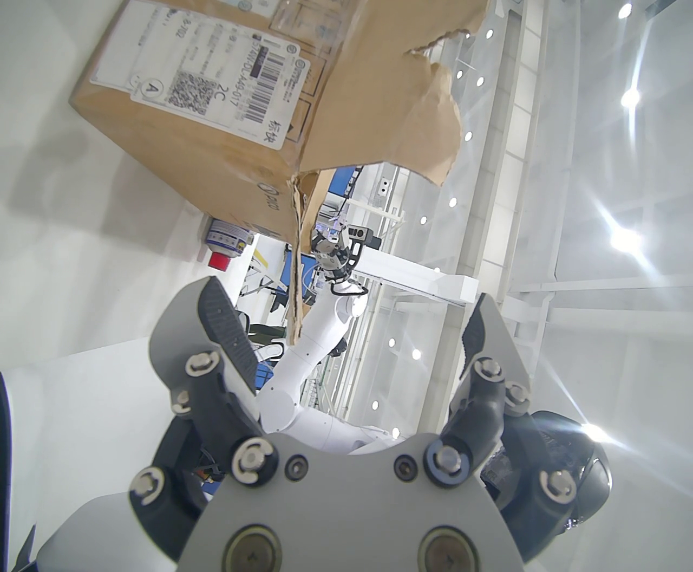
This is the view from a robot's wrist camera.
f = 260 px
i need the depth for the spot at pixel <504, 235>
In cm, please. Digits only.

513.9

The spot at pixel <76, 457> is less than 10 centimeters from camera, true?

No.

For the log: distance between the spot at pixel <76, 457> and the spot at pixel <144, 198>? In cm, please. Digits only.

30.9

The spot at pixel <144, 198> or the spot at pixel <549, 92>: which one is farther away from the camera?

spot at pixel <549, 92>

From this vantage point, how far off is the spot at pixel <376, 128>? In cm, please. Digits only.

14.9

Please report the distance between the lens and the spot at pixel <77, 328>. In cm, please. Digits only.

22.9

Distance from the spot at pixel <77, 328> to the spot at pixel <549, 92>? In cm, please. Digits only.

719.6

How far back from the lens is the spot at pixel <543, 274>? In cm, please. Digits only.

448.6

